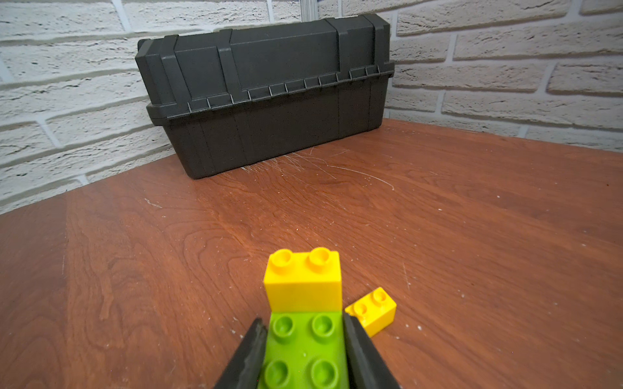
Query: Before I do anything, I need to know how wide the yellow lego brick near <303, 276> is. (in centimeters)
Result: Approximately 2.9 cm
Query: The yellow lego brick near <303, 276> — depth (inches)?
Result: Approximately 3.1 in
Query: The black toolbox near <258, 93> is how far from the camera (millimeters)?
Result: Approximately 333 mm
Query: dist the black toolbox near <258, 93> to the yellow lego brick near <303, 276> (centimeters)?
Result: Approximately 31.9 cm
